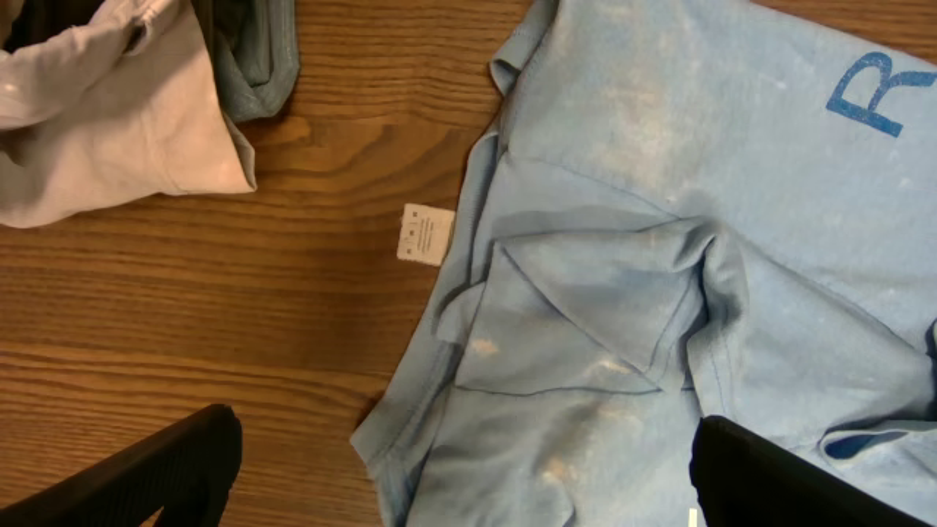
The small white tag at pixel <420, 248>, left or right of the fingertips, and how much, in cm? left by 2.3
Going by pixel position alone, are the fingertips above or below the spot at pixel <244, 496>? above
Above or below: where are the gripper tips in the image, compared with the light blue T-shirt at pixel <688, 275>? below
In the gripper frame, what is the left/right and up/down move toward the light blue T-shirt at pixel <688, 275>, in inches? right by 3.7, down by 0.8
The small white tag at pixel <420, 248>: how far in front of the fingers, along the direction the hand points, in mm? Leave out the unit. 136
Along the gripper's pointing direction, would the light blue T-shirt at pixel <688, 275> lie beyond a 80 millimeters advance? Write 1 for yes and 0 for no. 1
